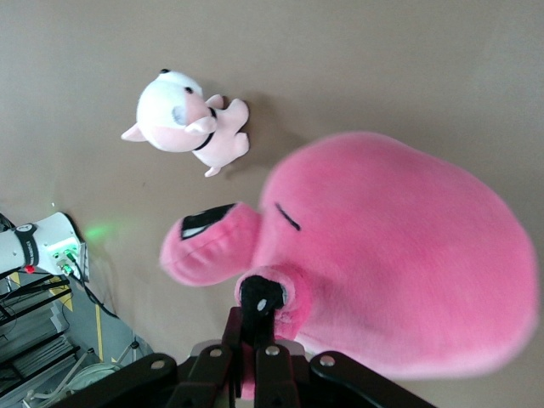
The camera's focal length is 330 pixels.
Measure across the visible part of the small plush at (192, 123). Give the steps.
Physical span ≈ 18.9 cm
Endpoints: (139, 100), (248, 149)
Span in the image = sqrt((248 - 139)^2 + (149 - 100)^2) = 120 px
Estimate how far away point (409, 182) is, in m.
0.229
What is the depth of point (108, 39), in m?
0.714
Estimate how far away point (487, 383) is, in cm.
45.2
